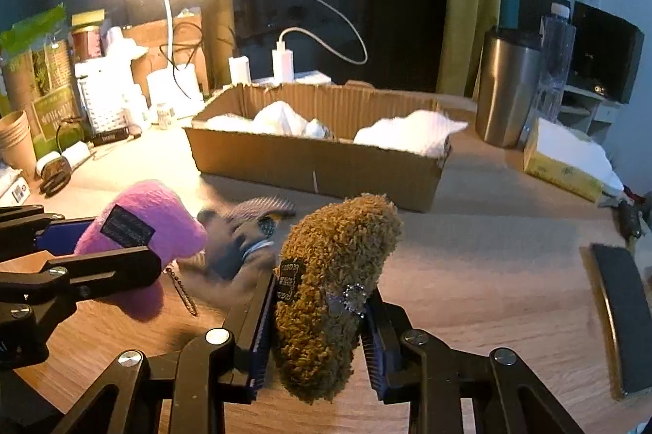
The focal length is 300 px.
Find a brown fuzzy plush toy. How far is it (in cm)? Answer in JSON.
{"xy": [334, 253], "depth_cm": 9.1}
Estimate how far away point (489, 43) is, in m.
0.305
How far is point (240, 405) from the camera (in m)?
0.145
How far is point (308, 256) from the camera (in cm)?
9.4
